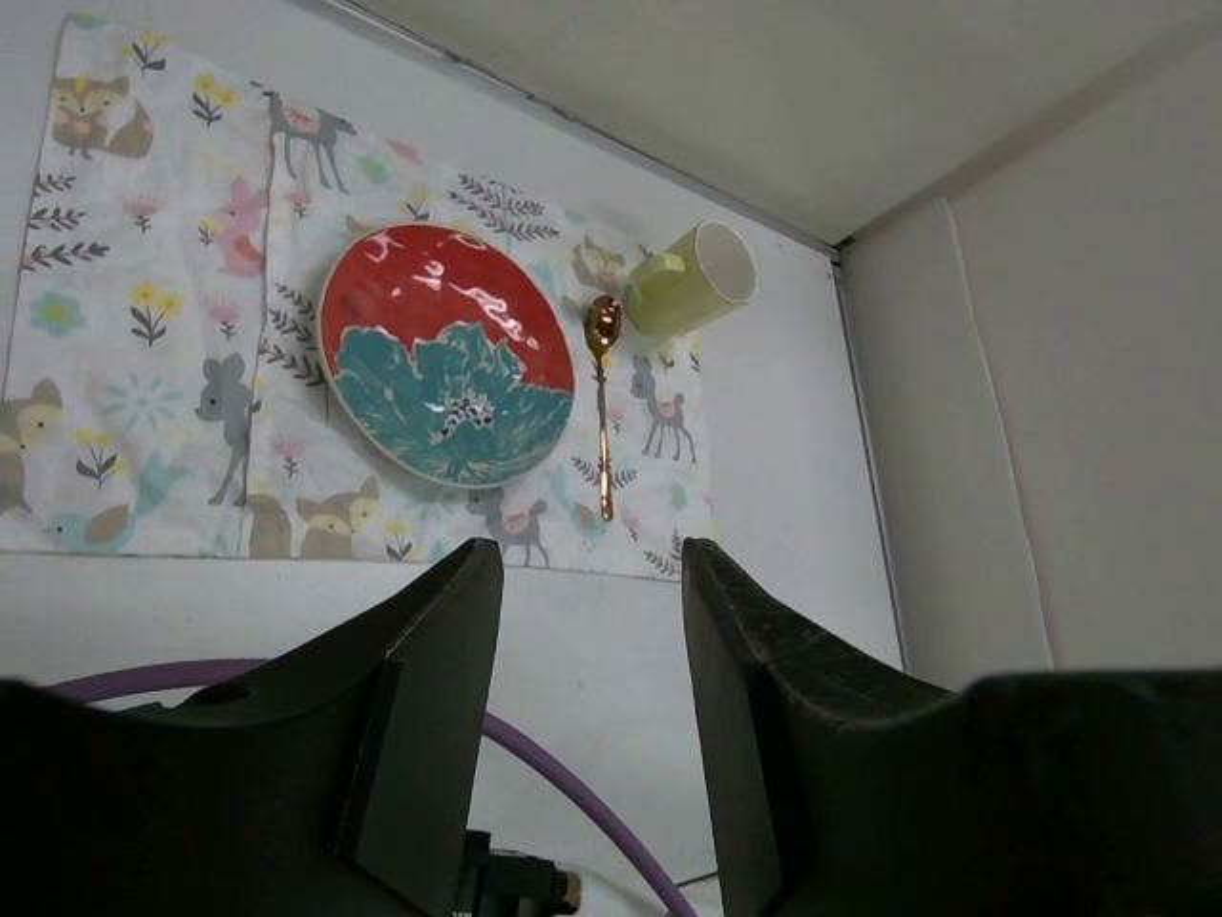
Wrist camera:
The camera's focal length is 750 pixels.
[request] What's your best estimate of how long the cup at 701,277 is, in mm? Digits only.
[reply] 127
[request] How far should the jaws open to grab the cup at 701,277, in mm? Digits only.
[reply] 75
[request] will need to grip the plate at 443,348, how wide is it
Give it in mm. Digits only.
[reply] 211
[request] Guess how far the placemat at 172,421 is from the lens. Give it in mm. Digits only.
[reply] 452
